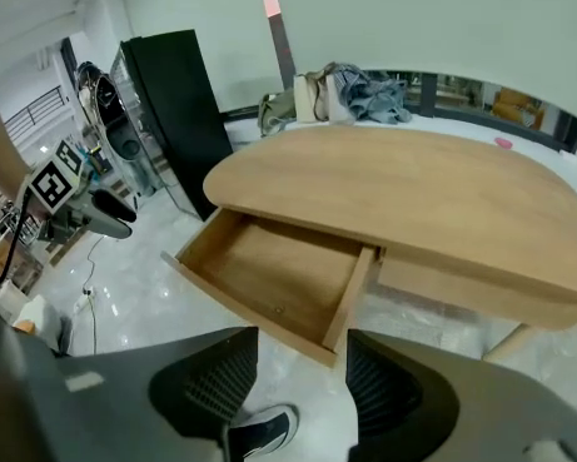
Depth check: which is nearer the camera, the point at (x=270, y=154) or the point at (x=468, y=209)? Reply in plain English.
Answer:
Of the point at (x=270, y=154) and the point at (x=468, y=209), the shallower in depth is the point at (x=468, y=209).
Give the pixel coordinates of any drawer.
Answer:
(x=274, y=271)
